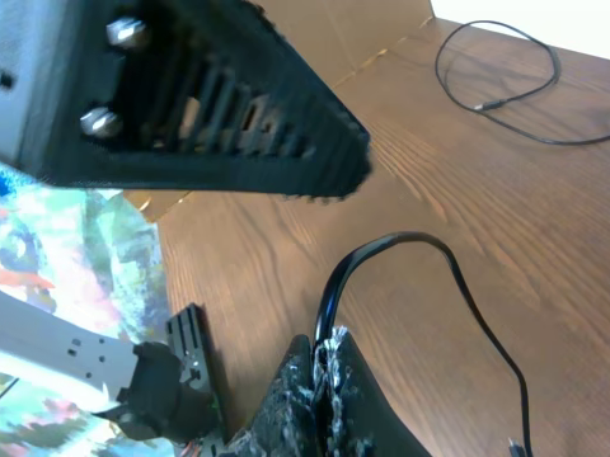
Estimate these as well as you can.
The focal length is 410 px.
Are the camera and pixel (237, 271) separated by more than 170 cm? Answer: no
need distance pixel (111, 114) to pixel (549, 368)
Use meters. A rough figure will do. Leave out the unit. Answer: 0.44
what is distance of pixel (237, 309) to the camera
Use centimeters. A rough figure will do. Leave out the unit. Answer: 65
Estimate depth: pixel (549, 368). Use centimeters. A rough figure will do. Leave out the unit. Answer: 39
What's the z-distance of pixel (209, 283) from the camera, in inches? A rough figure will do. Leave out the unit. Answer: 29
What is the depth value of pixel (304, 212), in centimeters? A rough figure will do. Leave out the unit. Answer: 72
